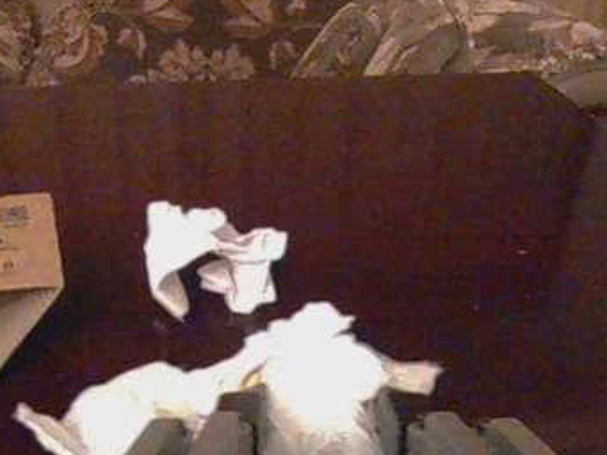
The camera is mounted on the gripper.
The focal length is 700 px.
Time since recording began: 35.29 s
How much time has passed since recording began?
35.29 seconds have passed since recording began.

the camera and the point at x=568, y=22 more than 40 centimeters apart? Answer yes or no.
yes

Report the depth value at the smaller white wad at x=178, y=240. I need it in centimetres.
27.2

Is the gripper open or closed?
Open

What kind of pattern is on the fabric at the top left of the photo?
A floral pattern

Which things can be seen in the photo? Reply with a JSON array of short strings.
["crumpled white wads", "dark reddish-brown table", "cardboard box", "patterned fabric", "gripper fingers"]

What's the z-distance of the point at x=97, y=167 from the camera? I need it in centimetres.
39.0

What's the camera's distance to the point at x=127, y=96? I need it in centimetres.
48.2

